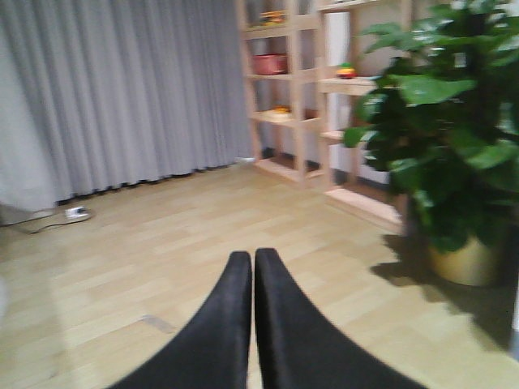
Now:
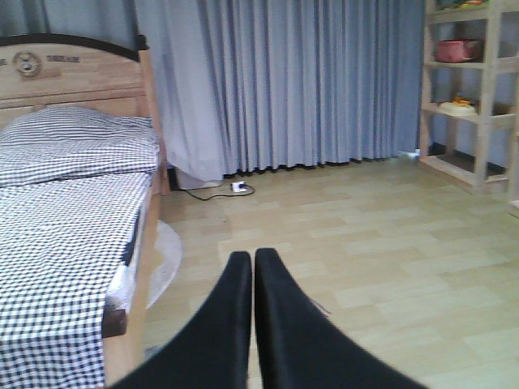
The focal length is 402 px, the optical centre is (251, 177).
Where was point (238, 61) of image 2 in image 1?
[57, 78]
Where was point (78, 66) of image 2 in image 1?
out of view
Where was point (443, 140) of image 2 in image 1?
[272, 144]
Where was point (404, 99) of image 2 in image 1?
[234, 109]
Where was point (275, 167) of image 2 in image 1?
[116, 186]
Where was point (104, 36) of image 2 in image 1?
out of view
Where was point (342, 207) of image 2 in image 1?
[186, 219]
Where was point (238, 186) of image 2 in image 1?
[76, 212]
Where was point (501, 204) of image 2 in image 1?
[321, 195]
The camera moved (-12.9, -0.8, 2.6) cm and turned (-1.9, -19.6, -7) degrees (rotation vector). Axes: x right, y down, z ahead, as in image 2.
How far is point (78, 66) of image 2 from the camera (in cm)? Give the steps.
Same point in image 1: out of view, so can't triangulate
Depth by eye ≈ 264.7 cm
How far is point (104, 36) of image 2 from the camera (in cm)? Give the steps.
Same point in image 1: out of view, so can't triangulate
Depth by eye ≈ 273.8 cm
